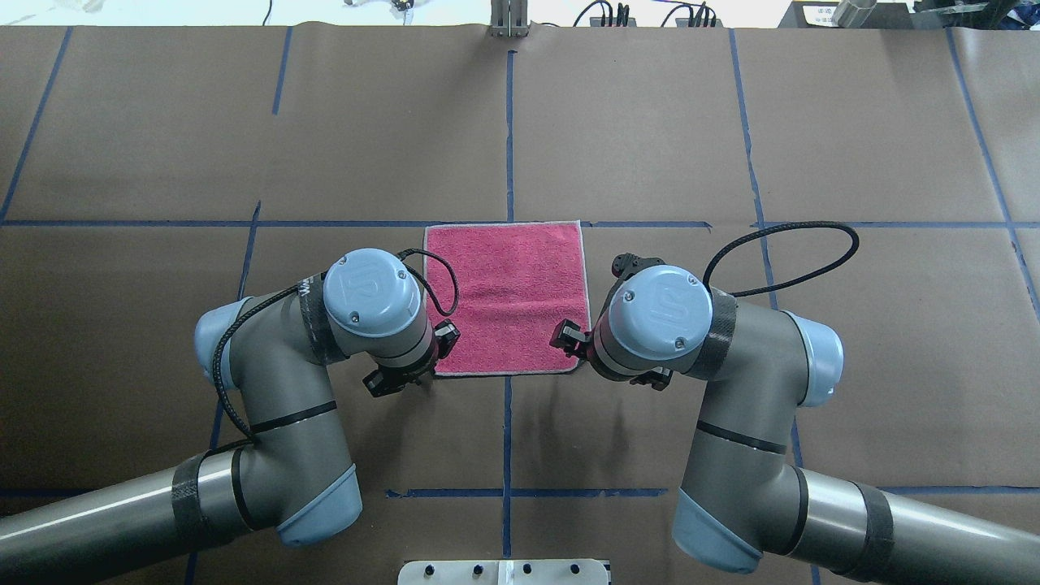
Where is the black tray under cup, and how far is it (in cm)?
(800, 15), 110.1 cm
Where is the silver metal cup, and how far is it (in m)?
(849, 14), 1.078 m
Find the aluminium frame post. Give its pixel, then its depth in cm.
(508, 18), 98.9 cm
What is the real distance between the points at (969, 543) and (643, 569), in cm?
37.2
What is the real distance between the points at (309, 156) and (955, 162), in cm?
107.1
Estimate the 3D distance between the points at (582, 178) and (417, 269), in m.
0.307
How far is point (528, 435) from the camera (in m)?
0.786
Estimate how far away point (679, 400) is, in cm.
79.8
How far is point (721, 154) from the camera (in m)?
0.945
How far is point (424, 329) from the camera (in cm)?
58.2
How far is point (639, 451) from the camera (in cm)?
77.9
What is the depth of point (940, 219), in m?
0.902
